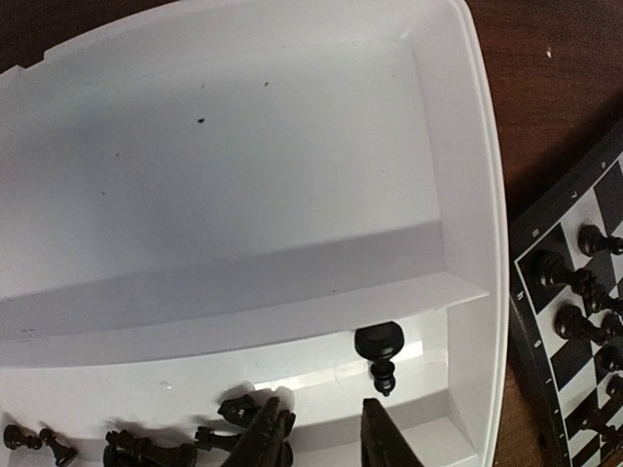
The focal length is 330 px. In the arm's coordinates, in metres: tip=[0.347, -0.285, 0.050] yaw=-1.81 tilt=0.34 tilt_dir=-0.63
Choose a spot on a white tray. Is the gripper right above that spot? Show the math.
White tray: pixel (243, 182)
Going straight down, the gripper lands at: (311, 360)
Error right in the image ≈ -0.025 m
Error up in the image ≈ 0.071 m
Image right, in the arm's axes = (cos(yaw), sin(yaw)) = (cos(-1.81), sin(-1.81)) = (-0.237, -0.972)
Image up, in the arm's axes = (-sin(yaw), cos(yaw)) = (0.972, -0.237)
Move = error right × image right + error up × image up = -0.025 × (-0.237, -0.972) + 0.071 × (0.972, -0.237) = (0.075, 0.007) m
Target = tip + move = (0.347, -0.285) + (0.075, 0.007) = (0.422, -0.278) m
Length of the move = √(0.075² + 0.007²) = 0.075 m
Lined up (within 0.02 m)? 0.075 ≥ 0.02, so no
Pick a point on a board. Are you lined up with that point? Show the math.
Board: pixel (563, 379)
Going straight down, the gripper lands at: (311, 360)
Error right in the image ≈ 0.140 m
Error up in the image ≈ -0.029 m
Image right, in the arm's axes = (cos(yaw), sin(yaw)) = (cos(-1.81), sin(-1.81)) = (-0.237, -0.972)
Image up, in the arm's axes = (-sin(yaw), cos(yaw)) = (0.972, -0.237)
Move = error right × image right + error up × image up = 0.140 × (-0.237, -0.972) + (-0.029) × (0.972, -0.237) = (-0.061, -0.129) m
Target = tip + move = (0.347, -0.285) + (-0.061, -0.129) = (0.286, -0.414) m
Length of the move = √((-0.061)² + (-0.129)²) = 0.143 m
Lined up (within 0.02 m)? 0.143 ≥ 0.02, so no
